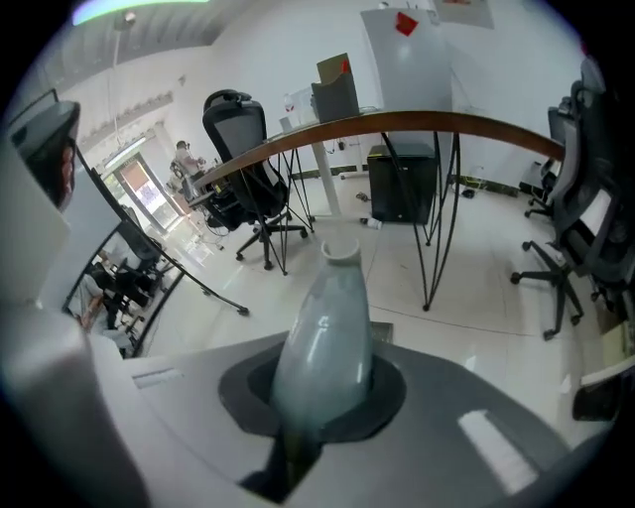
**Question:** I'd like the distance from the camera to pixel column 185, row 313. Report lengths in cm. Answer in a sentence.
**Answer:** Pixel column 185, row 313 sits about 98.9 cm away.

**Question:** Guess how far pixel column 256, row 246 is from the lens. Report lengths in cm. Tell me briefly.
**Answer:** 132.6 cm, roughly.

**Question:** How far does the camera sit from pixel column 225, row 283? Report lengths in cm. Tell me briefly.
**Answer:** 110.0 cm from the camera.

